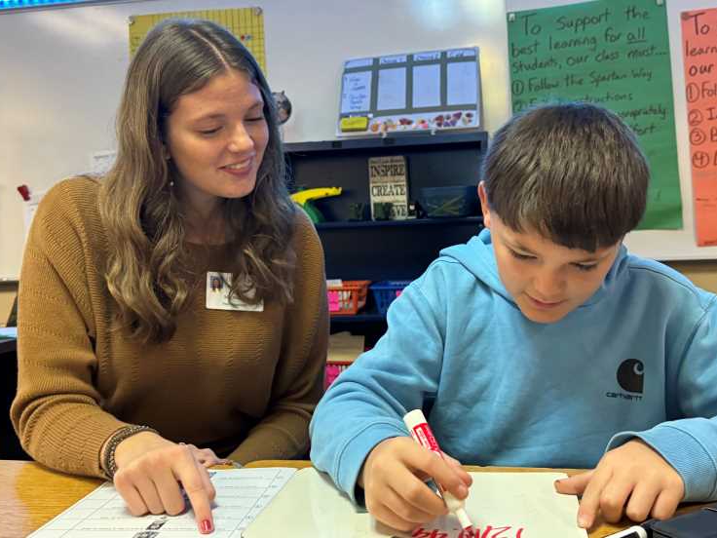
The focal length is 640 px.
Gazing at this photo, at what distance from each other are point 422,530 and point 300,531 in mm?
109

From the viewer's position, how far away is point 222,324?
1079mm

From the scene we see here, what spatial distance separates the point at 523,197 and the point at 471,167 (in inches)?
74.4

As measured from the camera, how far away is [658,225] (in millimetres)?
2323

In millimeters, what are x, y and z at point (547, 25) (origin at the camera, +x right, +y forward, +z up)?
(709, 2405, 910)

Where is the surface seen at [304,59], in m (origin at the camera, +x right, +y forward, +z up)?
(-0.22, 2.61, 0.85)

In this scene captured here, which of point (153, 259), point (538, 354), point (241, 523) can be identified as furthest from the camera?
point (153, 259)

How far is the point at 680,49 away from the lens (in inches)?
90.4

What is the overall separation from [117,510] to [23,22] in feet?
9.17

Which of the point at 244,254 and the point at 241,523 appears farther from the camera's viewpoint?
the point at 244,254

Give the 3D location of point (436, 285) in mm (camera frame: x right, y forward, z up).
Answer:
(109, 893, -22)

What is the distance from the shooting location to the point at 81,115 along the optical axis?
2.81 m

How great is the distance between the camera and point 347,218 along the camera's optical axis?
8.57 ft

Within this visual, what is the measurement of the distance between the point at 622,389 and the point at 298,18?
2206 mm

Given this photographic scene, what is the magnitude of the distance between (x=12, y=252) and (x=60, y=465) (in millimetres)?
2386

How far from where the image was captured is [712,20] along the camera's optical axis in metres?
2.26

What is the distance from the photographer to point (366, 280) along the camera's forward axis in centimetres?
261

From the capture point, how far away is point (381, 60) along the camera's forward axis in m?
2.54

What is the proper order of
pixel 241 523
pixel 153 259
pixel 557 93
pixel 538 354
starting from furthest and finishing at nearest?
pixel 557 93 → pixel 153 259 → pixel 538 354 → pixel 241 523

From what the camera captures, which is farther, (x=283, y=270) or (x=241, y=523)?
(x=283, y=270)

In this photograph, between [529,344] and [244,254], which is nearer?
[529,344]

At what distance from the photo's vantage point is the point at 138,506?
2.16ft

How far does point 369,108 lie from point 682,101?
1.13m
